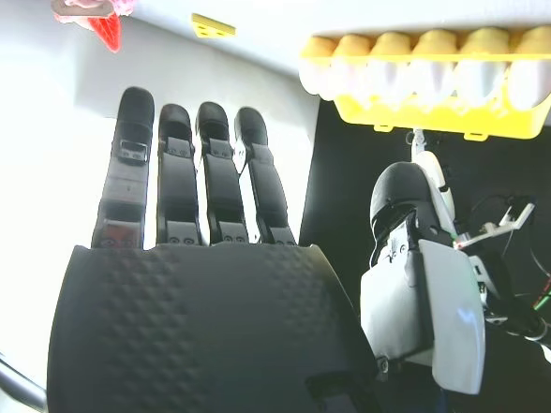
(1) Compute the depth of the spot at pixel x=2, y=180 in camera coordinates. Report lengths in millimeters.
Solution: 310 mm
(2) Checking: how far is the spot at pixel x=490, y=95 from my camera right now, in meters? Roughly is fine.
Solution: 0.29 m
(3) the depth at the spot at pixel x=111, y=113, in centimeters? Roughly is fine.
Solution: 38 cm
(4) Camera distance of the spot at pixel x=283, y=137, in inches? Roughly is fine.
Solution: 24 in
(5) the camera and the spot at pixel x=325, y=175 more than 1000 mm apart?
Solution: no
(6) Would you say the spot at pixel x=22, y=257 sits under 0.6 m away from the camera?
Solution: yes
